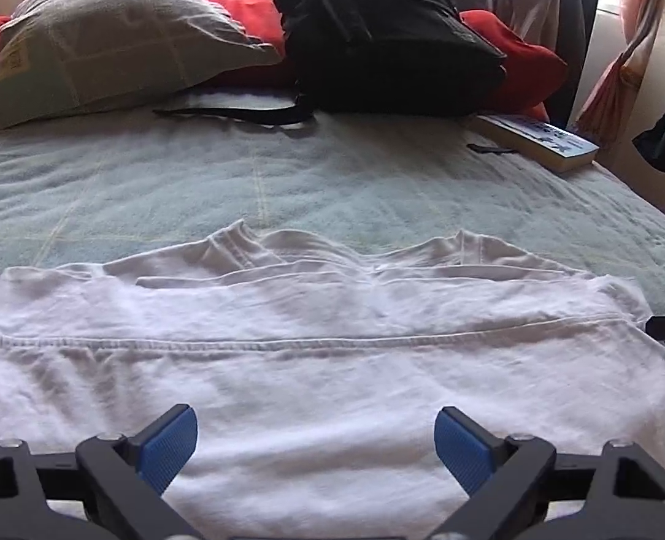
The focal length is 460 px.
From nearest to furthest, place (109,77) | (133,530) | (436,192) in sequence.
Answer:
(133,530)
(436,192)
(109,77)

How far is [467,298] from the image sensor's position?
0.296 m

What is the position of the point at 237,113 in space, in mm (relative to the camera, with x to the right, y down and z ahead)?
(-119, -202, 553)

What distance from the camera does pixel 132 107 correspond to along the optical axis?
567mm

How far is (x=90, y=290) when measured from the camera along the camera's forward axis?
0.775 feet

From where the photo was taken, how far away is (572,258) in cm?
39.1

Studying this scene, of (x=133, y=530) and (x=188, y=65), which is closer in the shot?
(x=133, y=530)

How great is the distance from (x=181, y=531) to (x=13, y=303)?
0.215 meters

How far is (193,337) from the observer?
0.224m

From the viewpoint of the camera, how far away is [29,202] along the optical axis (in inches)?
12.68

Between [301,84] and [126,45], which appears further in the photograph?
[301,84]

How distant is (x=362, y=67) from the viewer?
0.584 metres

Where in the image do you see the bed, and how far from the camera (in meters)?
[261,179], 0.406 meters

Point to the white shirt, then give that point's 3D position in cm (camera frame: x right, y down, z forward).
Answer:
(321, 382), at (-0.5, 5.4, 21.6)

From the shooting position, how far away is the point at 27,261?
25.8 cm

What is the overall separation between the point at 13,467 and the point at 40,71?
0.626m

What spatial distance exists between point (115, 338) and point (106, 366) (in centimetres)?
2.0

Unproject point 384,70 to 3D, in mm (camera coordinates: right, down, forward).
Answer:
(75, -282, 600)

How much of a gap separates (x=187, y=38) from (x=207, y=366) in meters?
0.542
